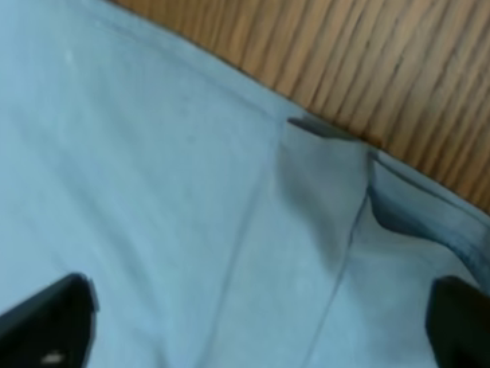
<question>Where is the cloth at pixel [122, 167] left-right relative to the gripper fingers, and how far?</question>
<answer>To line the gripper up with the cloth, it needs to move 7.1 cm left.</answer>
<question>If we only count the gripper's forward direction, how far is the cloth from the fingertips?</question>
<answer>Measured along the approach axis, the fingertips are short of the cloth by 12.3 cm.</answer>
